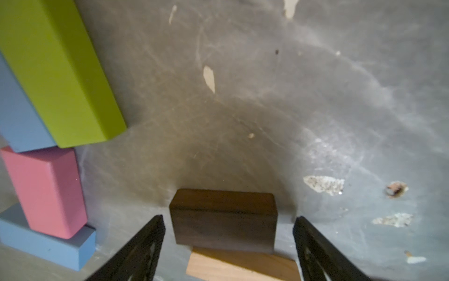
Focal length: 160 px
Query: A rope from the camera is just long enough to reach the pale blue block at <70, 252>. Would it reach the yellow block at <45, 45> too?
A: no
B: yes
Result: B: yes
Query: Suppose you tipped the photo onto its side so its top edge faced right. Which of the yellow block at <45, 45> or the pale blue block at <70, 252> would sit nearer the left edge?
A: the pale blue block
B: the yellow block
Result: A: the pale blue block
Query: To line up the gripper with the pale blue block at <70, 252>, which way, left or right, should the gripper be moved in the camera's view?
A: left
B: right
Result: A: left
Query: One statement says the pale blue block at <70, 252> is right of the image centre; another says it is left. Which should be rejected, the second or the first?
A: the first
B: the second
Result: A: the first
